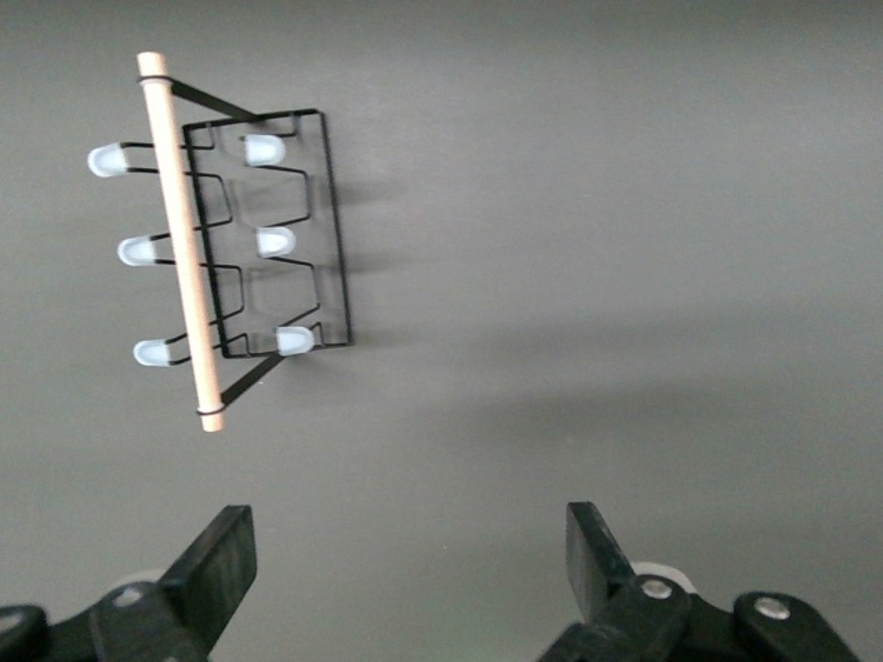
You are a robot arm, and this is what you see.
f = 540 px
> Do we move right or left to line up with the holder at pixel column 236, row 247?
Left.
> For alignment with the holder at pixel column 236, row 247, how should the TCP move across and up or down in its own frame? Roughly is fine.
Left: 8 in; up: 5 in.
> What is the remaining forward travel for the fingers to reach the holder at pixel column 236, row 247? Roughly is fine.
15 in.
